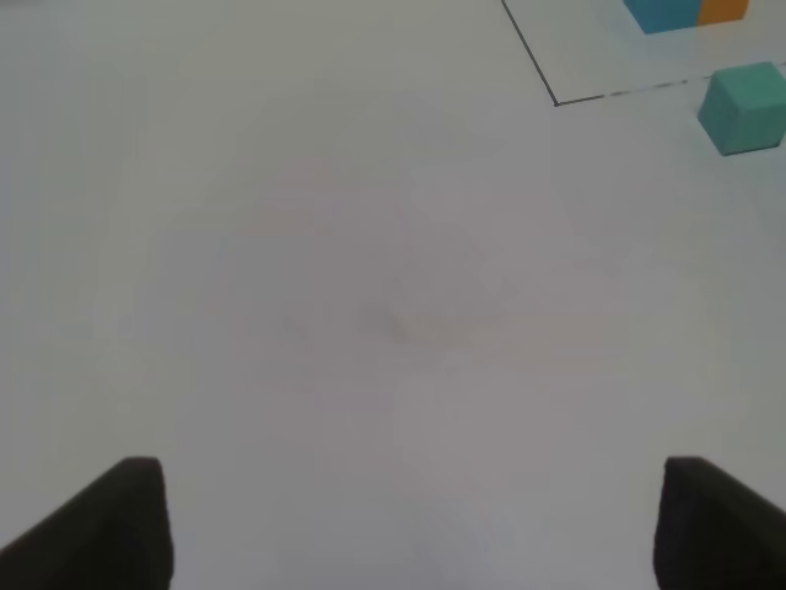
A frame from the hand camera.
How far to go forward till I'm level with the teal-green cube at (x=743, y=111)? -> 371 millimeters.
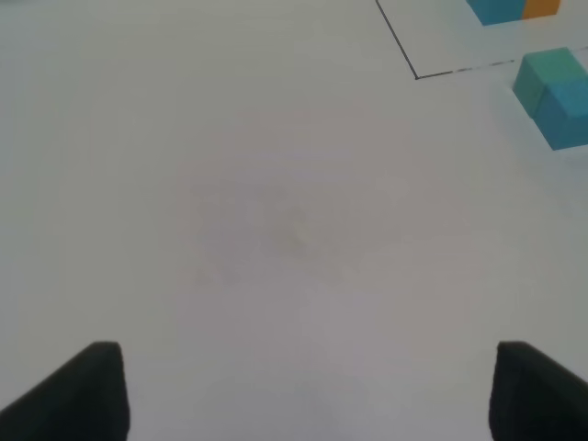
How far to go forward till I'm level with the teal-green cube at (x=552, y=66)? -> 390 millimeters.
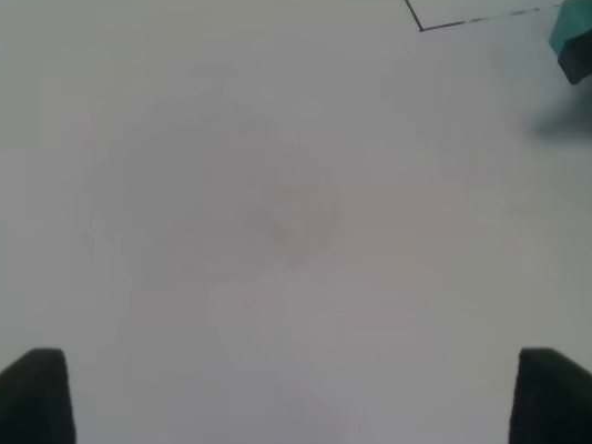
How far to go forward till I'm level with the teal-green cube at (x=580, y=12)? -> 392 millimeters.
